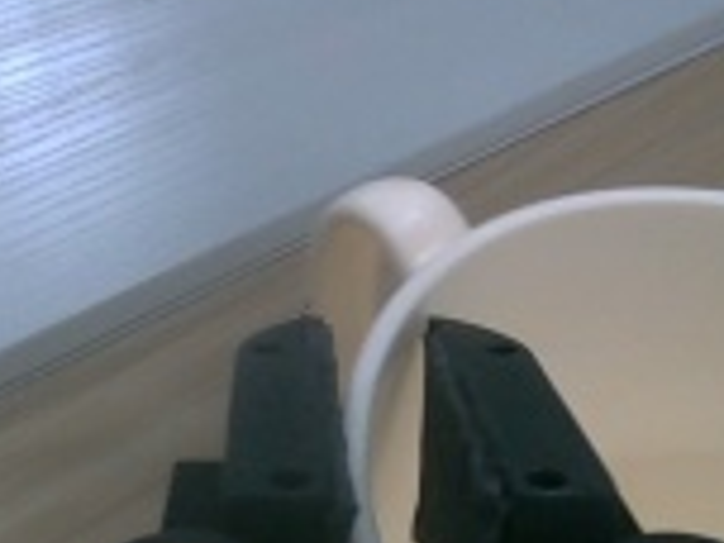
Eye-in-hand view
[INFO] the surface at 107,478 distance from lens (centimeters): 19.3
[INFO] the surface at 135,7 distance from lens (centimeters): 28.9
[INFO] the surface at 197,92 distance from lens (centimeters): 26.2
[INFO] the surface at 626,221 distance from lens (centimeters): 14.0
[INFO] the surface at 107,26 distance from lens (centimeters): 28.0
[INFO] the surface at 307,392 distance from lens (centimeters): 9.2
